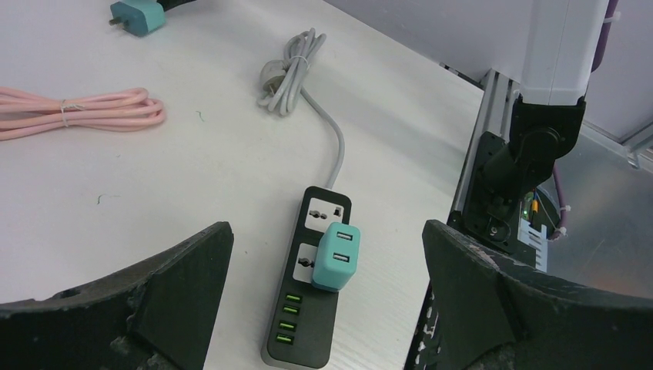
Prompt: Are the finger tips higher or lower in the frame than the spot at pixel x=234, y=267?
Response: The finger tips are higher in the frame.

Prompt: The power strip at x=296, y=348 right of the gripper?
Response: no

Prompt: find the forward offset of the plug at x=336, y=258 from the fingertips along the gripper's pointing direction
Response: It's 34 mm.

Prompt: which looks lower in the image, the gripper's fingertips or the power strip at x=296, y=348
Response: The power strip at x=296, y=348 is lower in the image.

